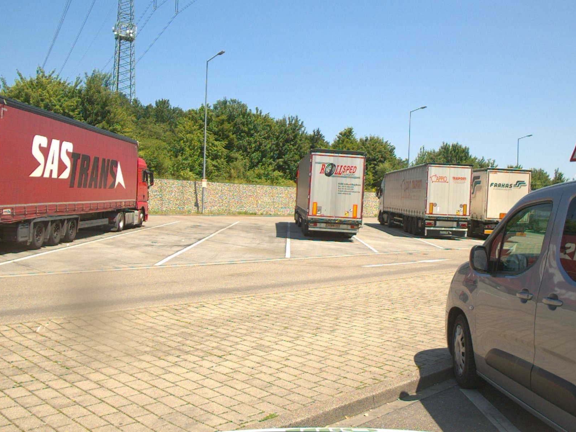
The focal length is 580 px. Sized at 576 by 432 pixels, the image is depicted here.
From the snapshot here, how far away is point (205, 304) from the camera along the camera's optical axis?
8.15 m

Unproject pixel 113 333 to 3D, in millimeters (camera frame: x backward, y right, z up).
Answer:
(-6293, -1872, -1205)

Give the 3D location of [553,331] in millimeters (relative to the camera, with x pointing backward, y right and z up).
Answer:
(-3609, 1662, -691)

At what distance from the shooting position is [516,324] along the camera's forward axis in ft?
13.7

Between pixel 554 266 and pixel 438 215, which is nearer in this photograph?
pixel 554 266

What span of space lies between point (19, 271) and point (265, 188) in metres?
41.0

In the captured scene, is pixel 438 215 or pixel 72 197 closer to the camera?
pixel 72 197

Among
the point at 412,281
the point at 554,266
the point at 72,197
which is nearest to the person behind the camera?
the point at 554,266

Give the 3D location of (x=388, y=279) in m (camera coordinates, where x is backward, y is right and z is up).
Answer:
(-11.59, 2.02, -1.21)

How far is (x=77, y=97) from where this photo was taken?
147 ft

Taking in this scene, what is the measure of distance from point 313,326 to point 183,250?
13.1 m

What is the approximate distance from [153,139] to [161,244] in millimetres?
29601

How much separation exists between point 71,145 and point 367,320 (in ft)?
50.0

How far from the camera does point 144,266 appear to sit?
15.3m

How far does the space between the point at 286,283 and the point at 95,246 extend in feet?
33.5

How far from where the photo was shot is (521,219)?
14.2ft

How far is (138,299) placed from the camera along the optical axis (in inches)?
371

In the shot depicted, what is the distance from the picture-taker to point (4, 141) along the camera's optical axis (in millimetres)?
15250

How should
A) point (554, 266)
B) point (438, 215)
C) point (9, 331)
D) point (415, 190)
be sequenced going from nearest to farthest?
point (554, 266) → point (9, 331) → point (438, 215) → point (415, 190)

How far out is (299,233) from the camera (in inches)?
1195

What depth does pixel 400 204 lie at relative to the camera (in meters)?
38.7

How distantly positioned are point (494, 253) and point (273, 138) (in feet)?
181

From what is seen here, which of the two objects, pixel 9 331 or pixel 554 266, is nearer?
pixel 554 266
